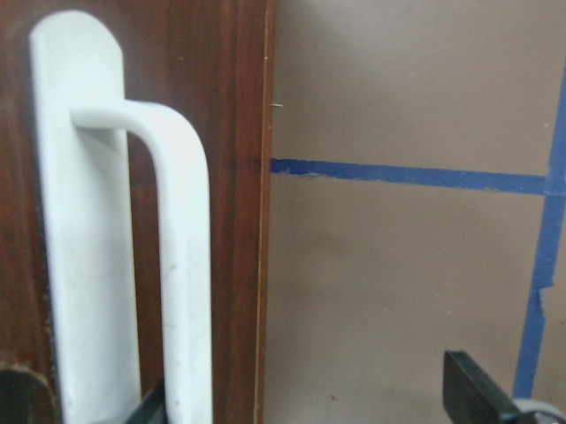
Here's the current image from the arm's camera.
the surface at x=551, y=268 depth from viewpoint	8.5 inches
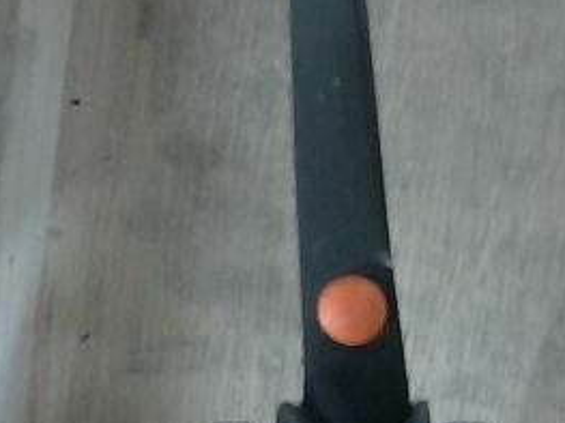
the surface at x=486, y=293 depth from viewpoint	8.4 inches
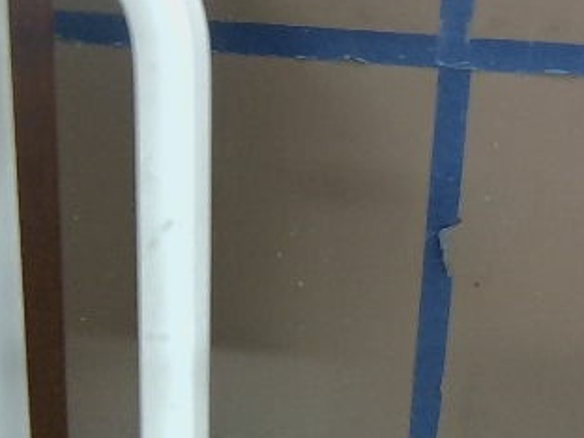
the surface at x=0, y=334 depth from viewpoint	5.8 inches
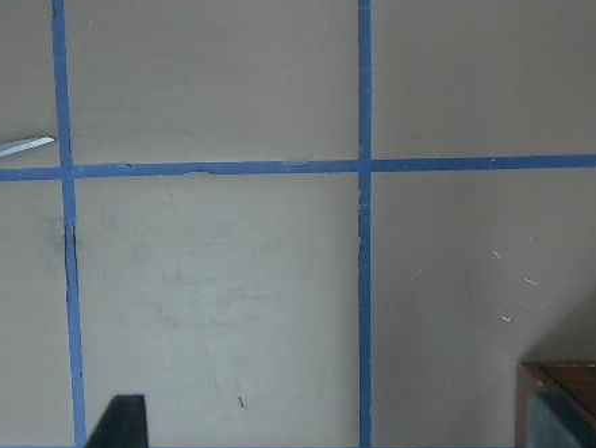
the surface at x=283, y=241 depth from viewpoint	19.9 inches
